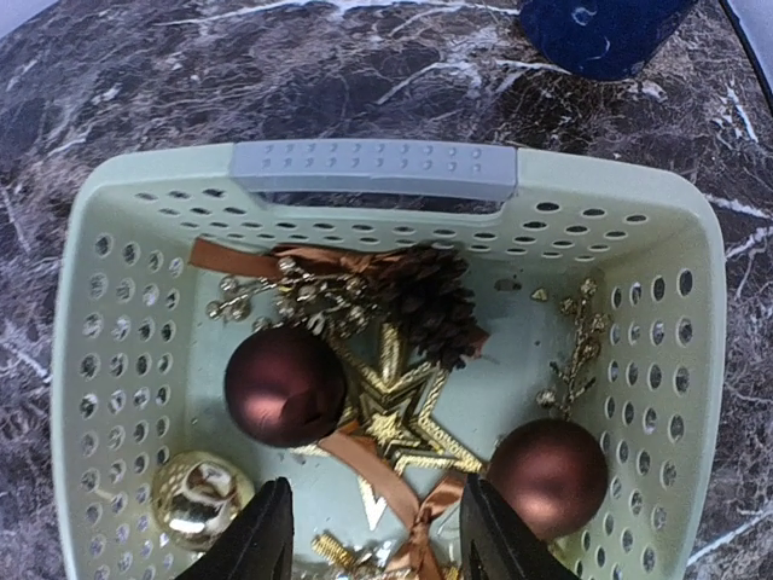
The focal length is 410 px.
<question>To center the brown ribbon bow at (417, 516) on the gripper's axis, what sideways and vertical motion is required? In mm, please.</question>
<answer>Right by 18 millimetres, then down by 72 millimetres</answer>
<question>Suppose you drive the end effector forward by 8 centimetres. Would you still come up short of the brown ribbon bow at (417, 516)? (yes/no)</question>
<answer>No</answer>
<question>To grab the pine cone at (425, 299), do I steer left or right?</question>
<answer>Right</answer>
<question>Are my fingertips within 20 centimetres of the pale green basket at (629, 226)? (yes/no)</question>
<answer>Yes</answer>
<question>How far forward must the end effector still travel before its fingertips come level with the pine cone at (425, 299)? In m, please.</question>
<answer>0.074 metres</answer>
